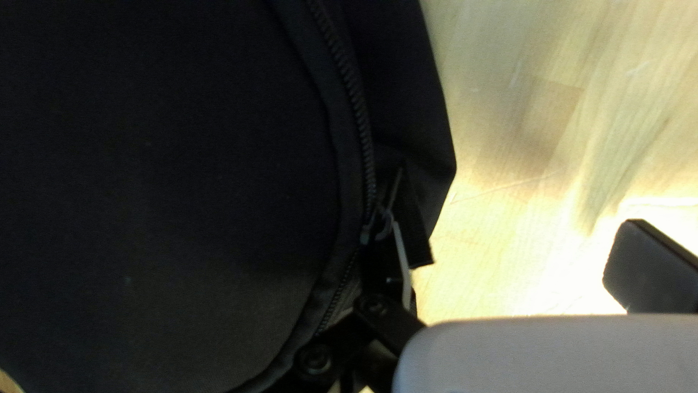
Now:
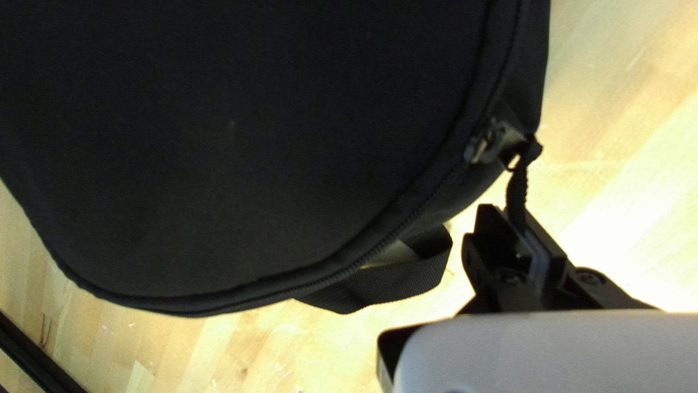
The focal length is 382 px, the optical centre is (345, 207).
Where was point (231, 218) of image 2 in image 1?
[149, 341]
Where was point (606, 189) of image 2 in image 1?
[529, 207]
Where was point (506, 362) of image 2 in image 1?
on the gripper
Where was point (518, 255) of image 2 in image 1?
on the gripper
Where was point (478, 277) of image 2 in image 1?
on the gripper
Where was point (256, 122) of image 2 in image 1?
[139, 250]
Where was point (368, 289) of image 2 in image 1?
hidden
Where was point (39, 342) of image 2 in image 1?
out of view
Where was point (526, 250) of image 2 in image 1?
on the gripper
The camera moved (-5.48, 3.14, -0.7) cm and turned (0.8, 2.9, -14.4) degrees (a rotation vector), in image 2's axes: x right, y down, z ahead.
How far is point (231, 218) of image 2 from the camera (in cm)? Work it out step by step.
In image 1: (149, 341)
Lens distortion: small
Without the rotation = (149, 341) rotated by (-0.8, -2.9, 14.4) degrees = (94, 294)
Shift in x = 94 - 231 = -137 px
Pixels from centre = 94 - 345 = -251 px
Depth = (focal length × move right - pixels from centre × move ahead) / shift = (382 × (-5.48) - (-251) × (-0.7)) / (-137) = (-2093.36 - 175.7) / (-137) = -2269.06 / (-137) = 16.6 cm
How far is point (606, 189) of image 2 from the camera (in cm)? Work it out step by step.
In image 1: (529, 207)
Lens distortion: small
Without the rotation = (529, 207) rotated by (-0.8, -2.9, 14.4) degrees = (500, 255)
Shift in x = 500 - 606 = -106 px
Pixels from centre = 500 - 345 = 155 px
Depth = (focal length × move right - pixels from centre × move ahead) / shift = (382 × (-5.48) - 155 × (-0.7)) / (-106) = (-2093.36 - (-108.5)) / (-106) = -1984.86 / (-106) = 18.7 cm
